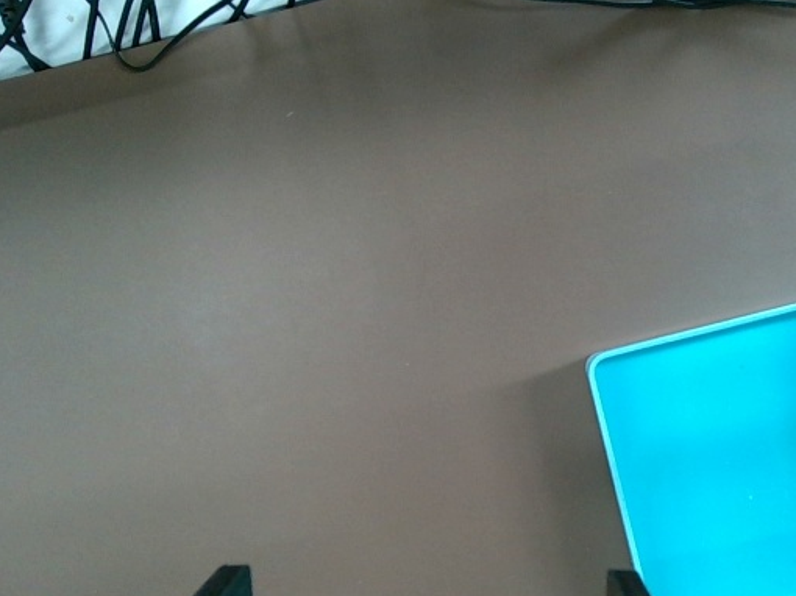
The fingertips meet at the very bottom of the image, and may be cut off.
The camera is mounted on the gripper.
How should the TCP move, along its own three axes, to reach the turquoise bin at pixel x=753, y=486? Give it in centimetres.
Right by 25.5 centimetres / down by 8.8 centimetres / forward by 34.8 centimetres.
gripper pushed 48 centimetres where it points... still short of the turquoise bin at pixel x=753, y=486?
Nope.
